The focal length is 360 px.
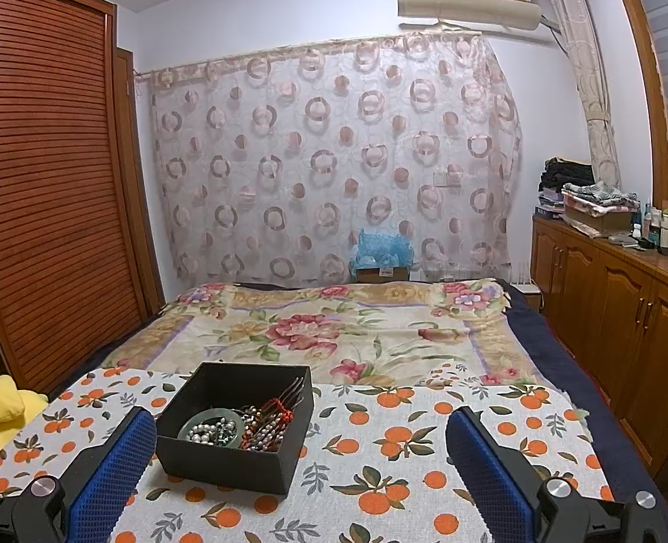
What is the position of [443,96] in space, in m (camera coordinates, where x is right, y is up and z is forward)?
(0.666, 1.060, 1.910)

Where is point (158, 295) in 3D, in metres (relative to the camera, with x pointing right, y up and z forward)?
(-1.178, -0.145, 2.223)

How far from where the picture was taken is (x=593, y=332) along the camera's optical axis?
1351 millimetres

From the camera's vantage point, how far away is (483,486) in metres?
0.08

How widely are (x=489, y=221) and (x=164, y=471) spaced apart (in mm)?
2154

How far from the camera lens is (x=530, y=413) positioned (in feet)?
1.10

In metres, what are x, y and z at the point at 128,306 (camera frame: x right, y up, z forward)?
(-0.825, -0.124, 1.273)

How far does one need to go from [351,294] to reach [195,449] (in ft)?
4.11

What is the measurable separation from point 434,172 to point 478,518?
2055 mm

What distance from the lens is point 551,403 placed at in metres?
0.34

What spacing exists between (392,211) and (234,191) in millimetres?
997

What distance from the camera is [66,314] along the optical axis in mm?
925

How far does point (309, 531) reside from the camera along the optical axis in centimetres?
22.9

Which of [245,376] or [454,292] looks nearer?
[245,376]

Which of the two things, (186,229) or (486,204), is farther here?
(186,229)

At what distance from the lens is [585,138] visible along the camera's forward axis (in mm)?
1805

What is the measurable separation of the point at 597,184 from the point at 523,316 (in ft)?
3.42

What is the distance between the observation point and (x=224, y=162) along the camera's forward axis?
2140mm

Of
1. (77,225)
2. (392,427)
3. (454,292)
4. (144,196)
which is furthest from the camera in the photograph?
(144,196)

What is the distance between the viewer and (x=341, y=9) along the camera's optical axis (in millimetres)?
1833

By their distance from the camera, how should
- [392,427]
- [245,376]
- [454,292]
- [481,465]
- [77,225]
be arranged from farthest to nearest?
[454,292], [77,225], [245,376], [392,427], [481,465]

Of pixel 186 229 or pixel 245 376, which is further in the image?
pixel 186 229

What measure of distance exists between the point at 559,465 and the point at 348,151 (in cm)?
204.2
